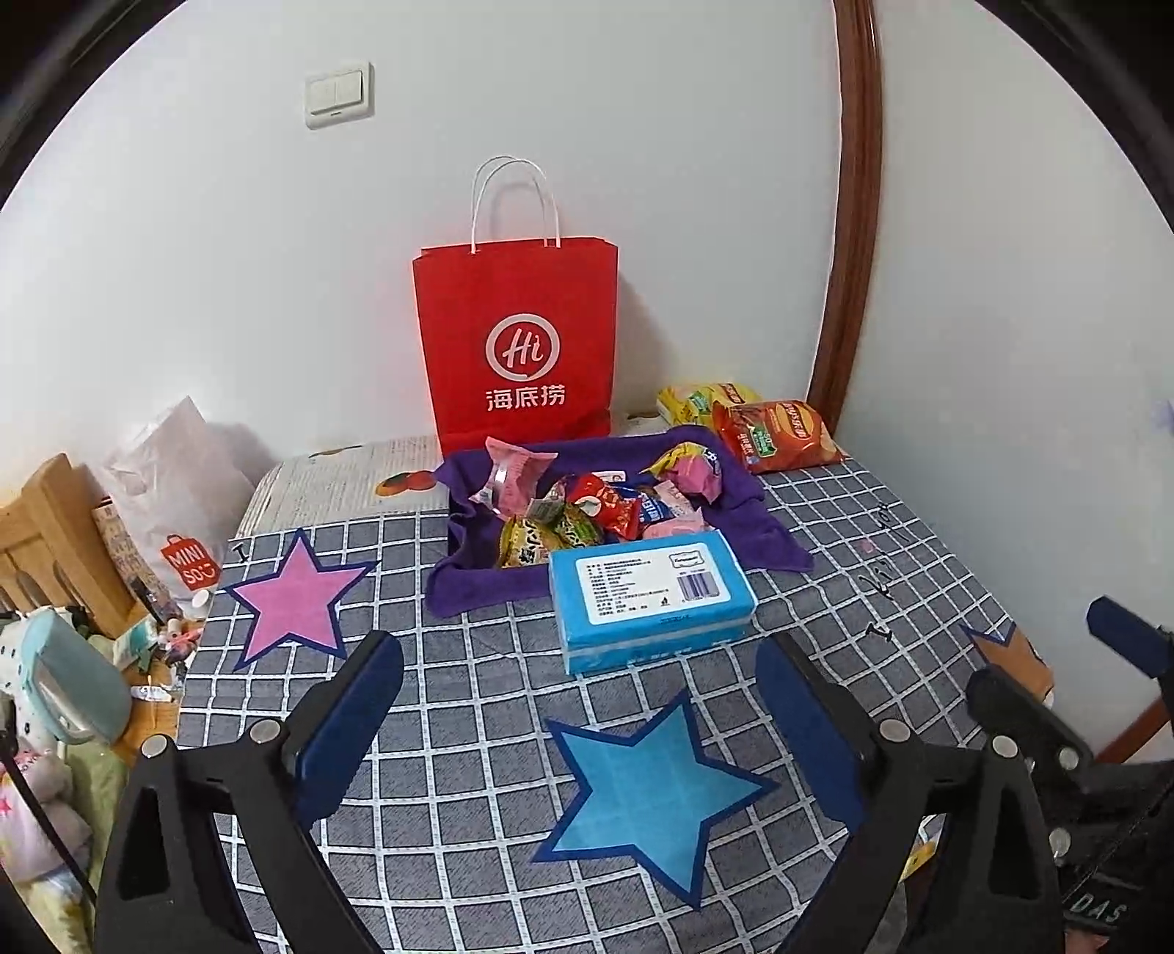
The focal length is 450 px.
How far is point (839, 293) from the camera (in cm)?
64.8
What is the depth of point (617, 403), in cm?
71.0
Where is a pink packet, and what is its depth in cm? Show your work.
Location: (515, 468)
Edges: (502, 518), (521, 448)
Apparent size = √((521 - 502)² + (518 - 448)²) = 73 px
Real size ≈ 7.8 cm
Distance = focal length × real size / apparent size = 450 × 7.8 / 73 = 48.1 cm
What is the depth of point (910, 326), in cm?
55.2
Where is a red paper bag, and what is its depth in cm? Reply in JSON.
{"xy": [515, 319], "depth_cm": 46.8}
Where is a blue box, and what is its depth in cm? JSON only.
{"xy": [642, 601], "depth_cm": 33.7}
